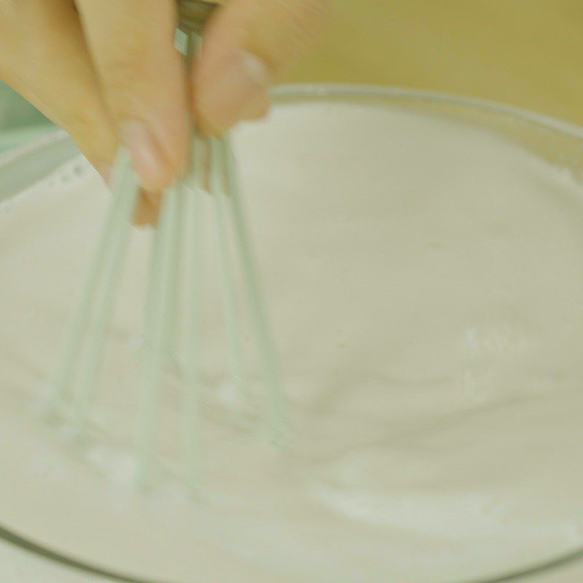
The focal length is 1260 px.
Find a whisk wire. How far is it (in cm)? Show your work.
Position in the image: (255, 301)
Endpoints: (224, 139), (281, 441)
Size in pixels = sqrt((281 - 224)**2 + (441 - 139)**2) = 307 px
Actual size ~ 8.0 cm
Distance = focal length * actual size / size in pixels = 1260 * 8.0 / 307 = 32.8 cm
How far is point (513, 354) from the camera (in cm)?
38.7
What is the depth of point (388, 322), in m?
0.401
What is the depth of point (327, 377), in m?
0.378
